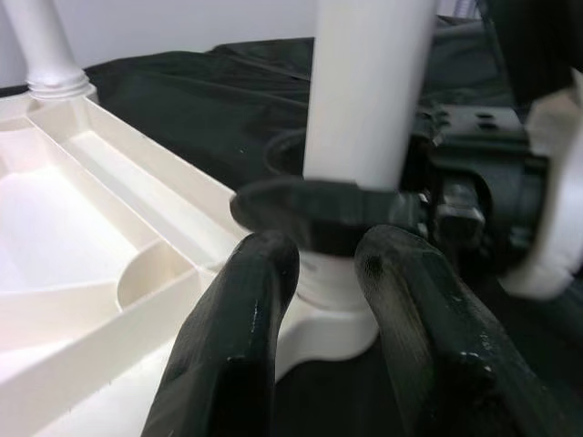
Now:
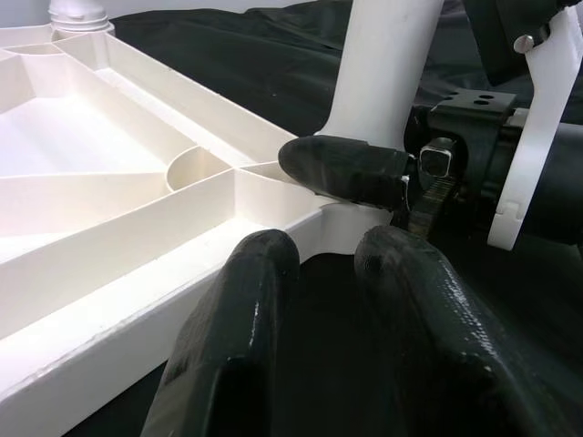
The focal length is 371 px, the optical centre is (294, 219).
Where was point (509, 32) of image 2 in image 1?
moved
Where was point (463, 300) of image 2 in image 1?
on the gripper
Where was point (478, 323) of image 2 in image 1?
on the gripper
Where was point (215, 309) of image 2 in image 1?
on the gripper
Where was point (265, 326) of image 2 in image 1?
on the gripper
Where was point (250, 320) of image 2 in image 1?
on the gripper
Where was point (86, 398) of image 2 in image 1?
out of view
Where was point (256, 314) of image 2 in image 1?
on the gripper
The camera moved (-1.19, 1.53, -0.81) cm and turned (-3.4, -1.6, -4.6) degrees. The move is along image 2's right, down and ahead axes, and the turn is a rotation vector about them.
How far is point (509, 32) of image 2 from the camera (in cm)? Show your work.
Match in image 1: it moved, so can't triangulate
Depth by eye ≈ 11.9 cm
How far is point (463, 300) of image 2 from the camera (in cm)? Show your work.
Match in image 1: it moves with the camera, so can't triangulate
Depth by eye ≈ 6.3 cm
